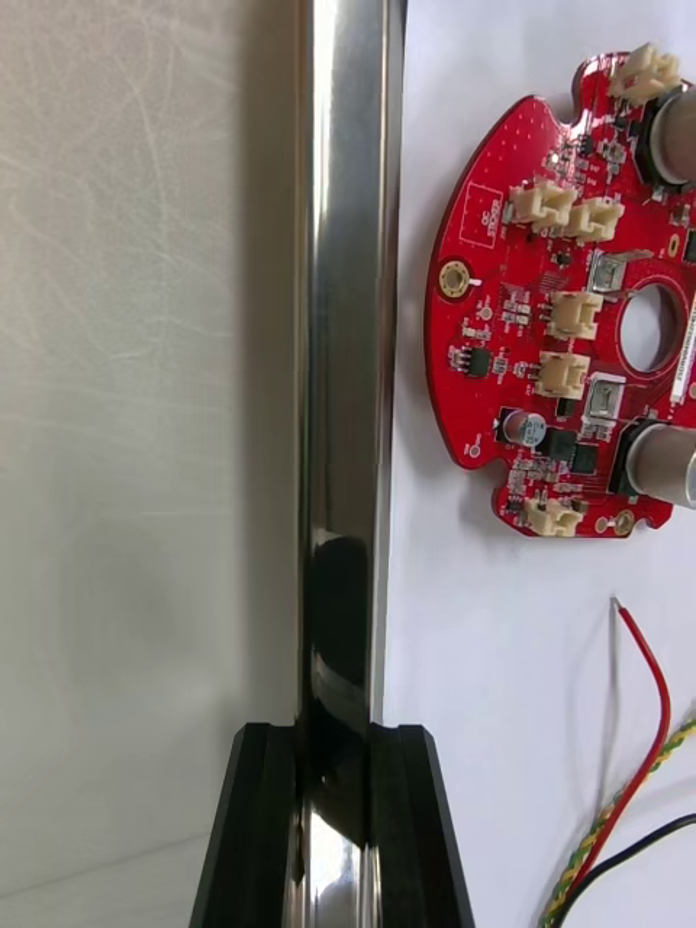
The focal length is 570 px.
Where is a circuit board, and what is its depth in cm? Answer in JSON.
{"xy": [500, 297], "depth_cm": 11.6}
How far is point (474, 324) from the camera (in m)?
0.115
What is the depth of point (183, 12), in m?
0.088
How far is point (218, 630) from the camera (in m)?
0.111
